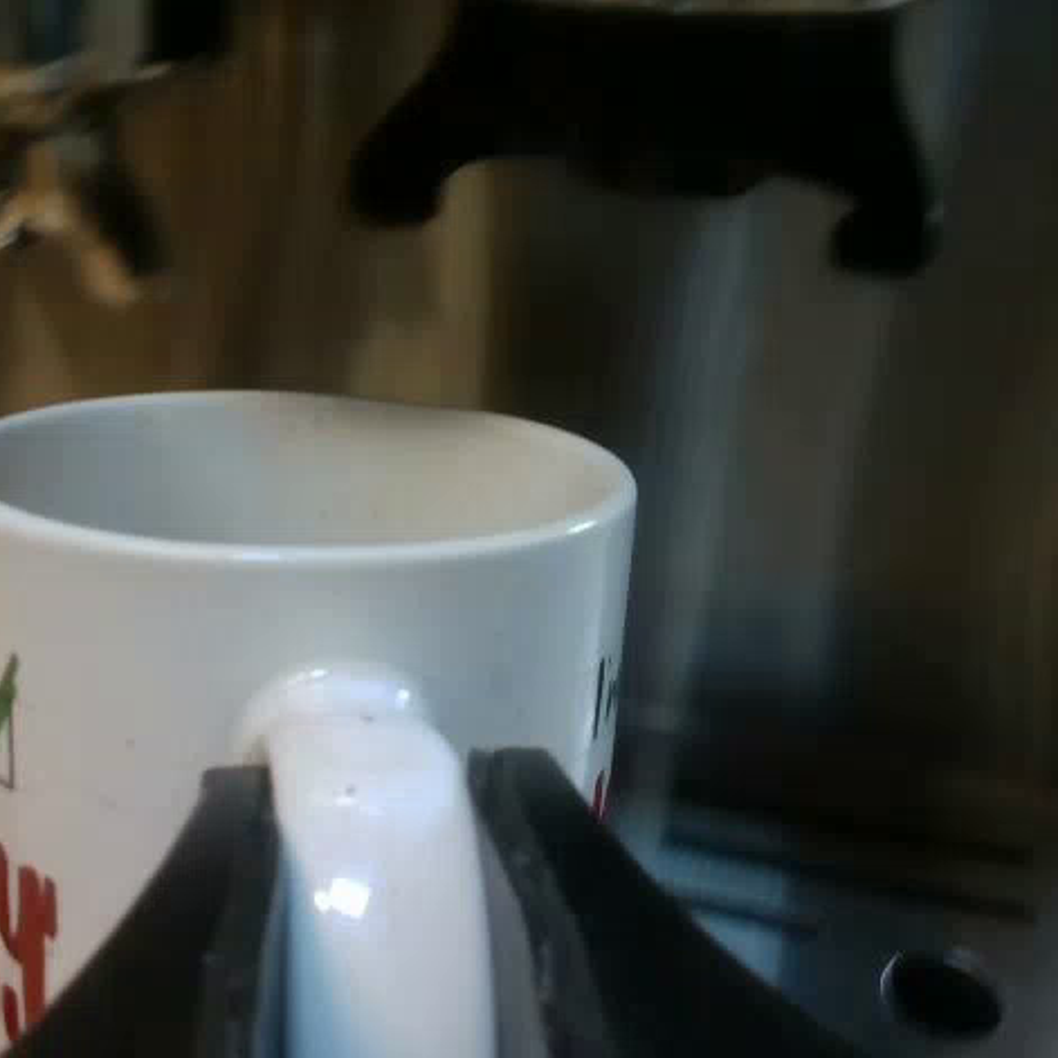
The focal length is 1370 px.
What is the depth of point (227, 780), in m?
0.107
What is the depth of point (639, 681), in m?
0.288
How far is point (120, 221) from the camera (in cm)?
22.6
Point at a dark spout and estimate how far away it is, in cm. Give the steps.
Pixel: (643, 115)
Endpoints: (375, 122), (918, 143)
Apparent span = √((918 - 375)² + (143 - 122)²) = 543 px
Physical span ≈ 7.7 cm
Distance = focal length · physical span / apparent span = 1370 · 7.7 / 543 = 19.4 cm
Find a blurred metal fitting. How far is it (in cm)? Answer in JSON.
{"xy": [59, 183], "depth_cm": 22.2}
